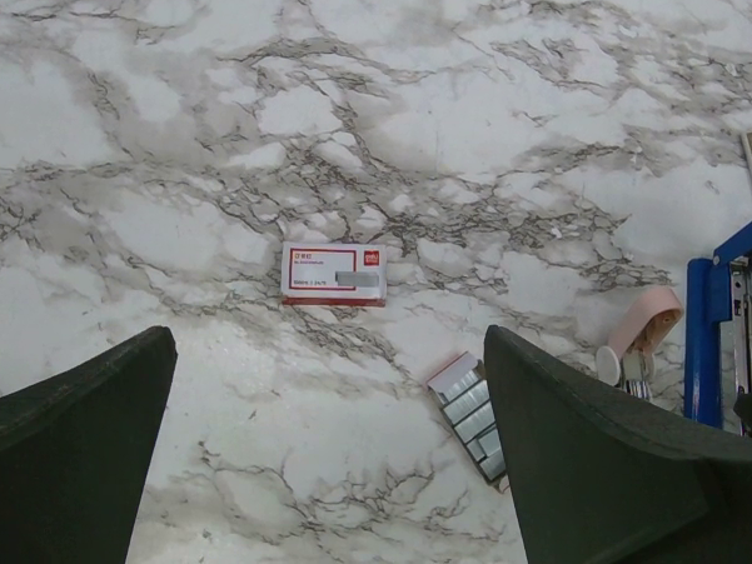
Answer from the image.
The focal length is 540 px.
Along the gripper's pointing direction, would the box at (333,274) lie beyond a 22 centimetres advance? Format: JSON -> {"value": false}
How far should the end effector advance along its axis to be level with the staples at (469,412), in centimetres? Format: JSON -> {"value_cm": 7.1}
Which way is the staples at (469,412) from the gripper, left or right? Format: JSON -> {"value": "right"}
